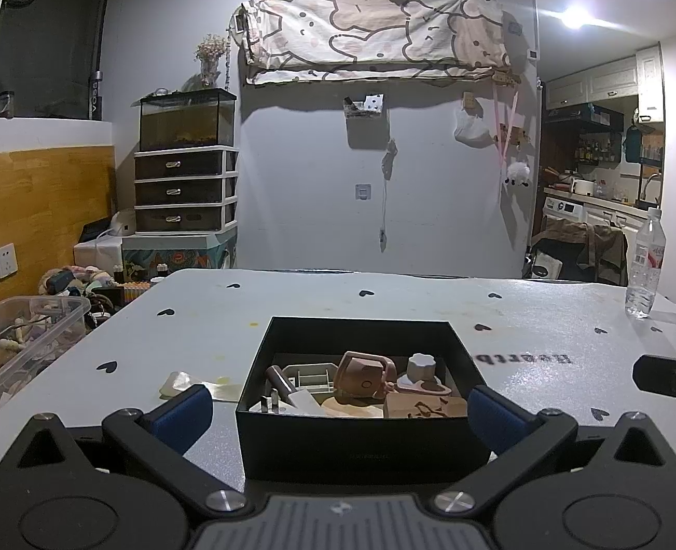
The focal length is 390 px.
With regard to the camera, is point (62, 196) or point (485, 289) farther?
point (62, 196)

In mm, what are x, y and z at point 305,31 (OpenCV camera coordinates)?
(-117, -884, 1203)

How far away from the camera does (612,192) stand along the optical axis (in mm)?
2670

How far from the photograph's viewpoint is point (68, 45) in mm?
1015

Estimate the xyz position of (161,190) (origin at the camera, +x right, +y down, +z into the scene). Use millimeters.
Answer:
(-593, -291, 1189)

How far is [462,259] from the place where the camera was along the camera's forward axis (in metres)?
1.44

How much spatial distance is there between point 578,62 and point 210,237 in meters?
2.94

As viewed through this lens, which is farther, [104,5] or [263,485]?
[104,5]

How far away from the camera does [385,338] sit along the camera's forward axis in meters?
0.42

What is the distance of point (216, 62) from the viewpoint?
47.52 inches

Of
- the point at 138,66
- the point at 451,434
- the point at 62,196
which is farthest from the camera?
the point at 138,66

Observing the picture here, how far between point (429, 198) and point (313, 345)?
3.583ft

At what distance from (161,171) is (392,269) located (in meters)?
0.91

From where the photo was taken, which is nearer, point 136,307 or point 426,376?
point 426,376

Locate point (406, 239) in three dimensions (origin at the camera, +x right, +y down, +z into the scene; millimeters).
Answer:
(256, -133, 1433)

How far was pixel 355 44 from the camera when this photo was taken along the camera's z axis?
1.21 meters

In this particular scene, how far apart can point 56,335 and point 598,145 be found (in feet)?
12.59

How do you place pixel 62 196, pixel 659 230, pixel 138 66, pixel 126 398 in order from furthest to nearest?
pixel 138 66 → pixel 62 196 → pixel 659 230 → pixel 126 398

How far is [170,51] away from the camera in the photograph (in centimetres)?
124.4

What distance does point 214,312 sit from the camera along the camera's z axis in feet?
1.99

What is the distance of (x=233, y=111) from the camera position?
4.311 ft

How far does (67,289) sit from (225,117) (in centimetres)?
76.2

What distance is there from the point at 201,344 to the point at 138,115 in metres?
1.27
